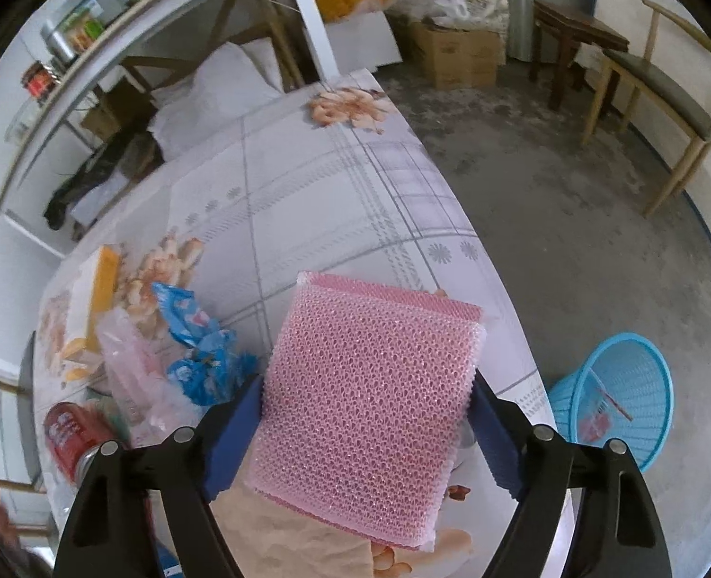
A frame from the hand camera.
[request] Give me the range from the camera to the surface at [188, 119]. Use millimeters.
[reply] Its depth is about 753 millimeters.
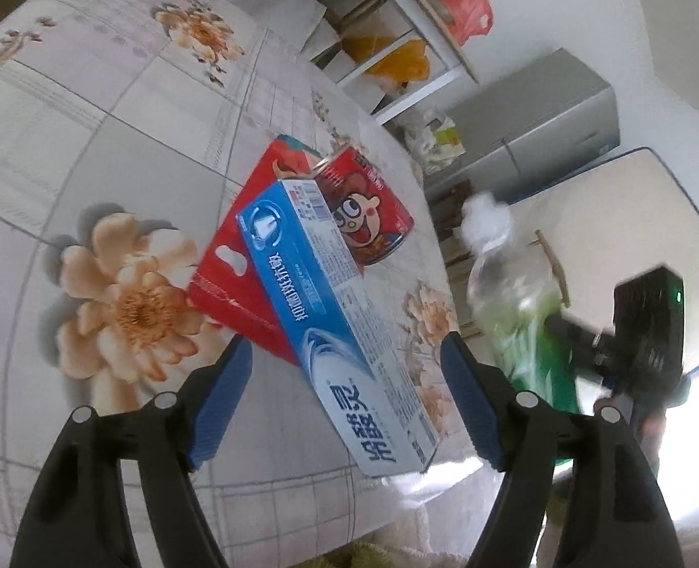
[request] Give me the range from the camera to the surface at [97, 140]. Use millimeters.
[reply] Its depth is about 121 millimeters.
